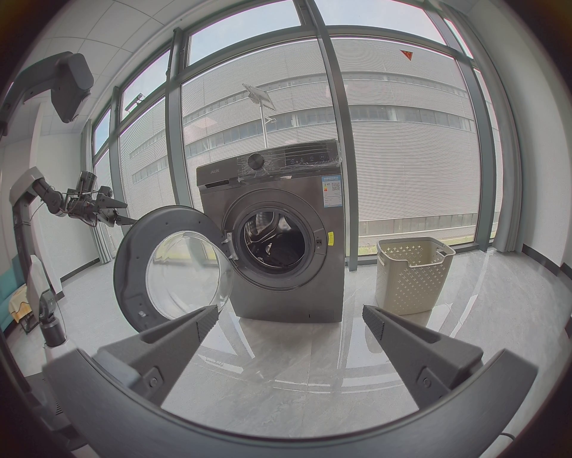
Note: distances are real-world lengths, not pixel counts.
| distance the point at (382, 302) to the point at (373, 225) | 64.1 cm |
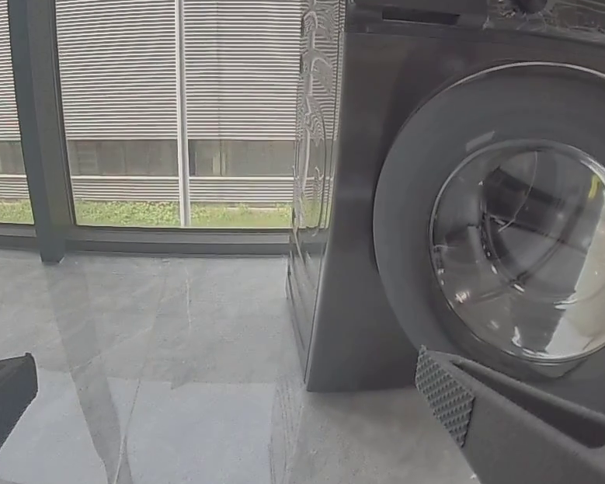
| distance the point at (97, 368) to the point at (116, 40) | 90.9 cm |
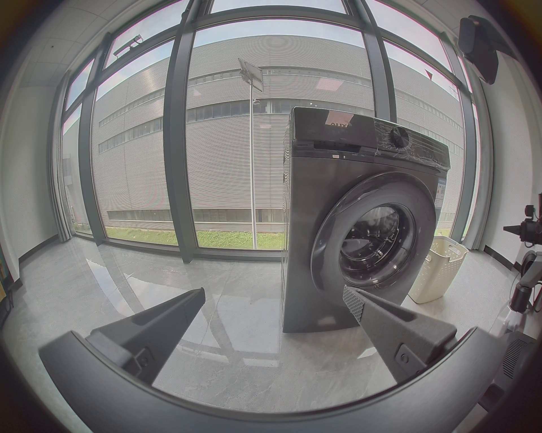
| distance the point at (374, 282) to the point at (256, 158) | 94.6 cm |
